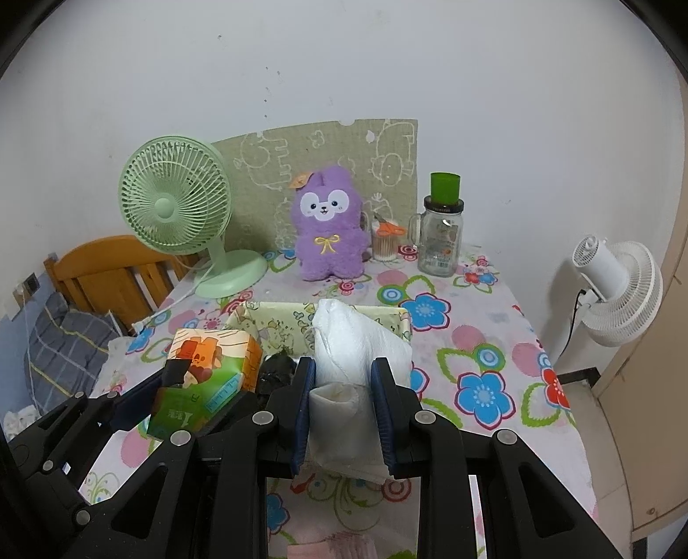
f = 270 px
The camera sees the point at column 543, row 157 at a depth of 453 mm.
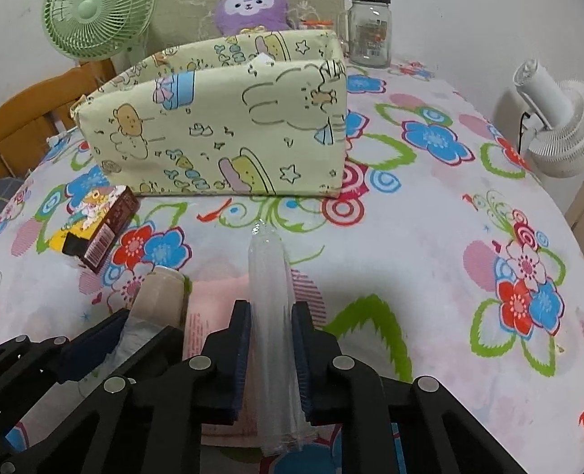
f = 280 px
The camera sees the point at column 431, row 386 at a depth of 67 mm.
